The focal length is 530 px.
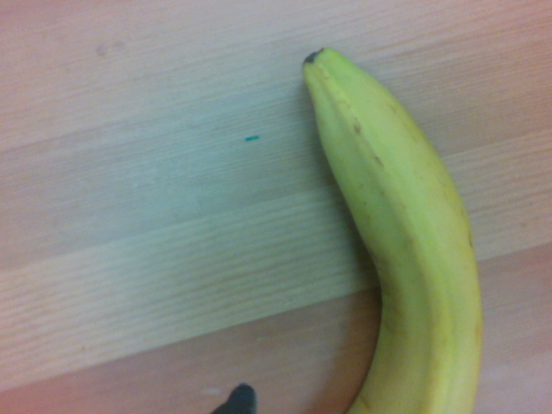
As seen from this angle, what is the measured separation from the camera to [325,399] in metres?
0.202

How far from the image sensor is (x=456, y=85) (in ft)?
0.663

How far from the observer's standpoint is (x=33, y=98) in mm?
192

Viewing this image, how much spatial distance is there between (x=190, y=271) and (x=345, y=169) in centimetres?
6.9

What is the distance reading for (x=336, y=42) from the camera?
0.198 m

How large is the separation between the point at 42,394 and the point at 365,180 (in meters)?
0.137

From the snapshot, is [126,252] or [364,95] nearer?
[364,95]

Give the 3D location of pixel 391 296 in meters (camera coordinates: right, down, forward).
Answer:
(0.039, 0.030, 0.182)

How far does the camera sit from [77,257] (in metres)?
0.194

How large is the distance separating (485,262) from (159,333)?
12.5cm

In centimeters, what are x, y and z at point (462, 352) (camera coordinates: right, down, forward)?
(5.8, 4.5, 16.9)

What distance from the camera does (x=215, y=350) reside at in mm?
199

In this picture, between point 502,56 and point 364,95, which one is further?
point 502,56

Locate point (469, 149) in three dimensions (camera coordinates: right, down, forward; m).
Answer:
(0.073, -0.022, 0.203)

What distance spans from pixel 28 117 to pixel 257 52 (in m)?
0.085

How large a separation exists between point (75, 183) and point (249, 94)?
70 millimetres

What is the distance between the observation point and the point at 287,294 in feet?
0.657

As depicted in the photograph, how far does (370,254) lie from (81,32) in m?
0.129

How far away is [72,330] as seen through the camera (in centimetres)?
19.5

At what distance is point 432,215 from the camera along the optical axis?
164 millimetres
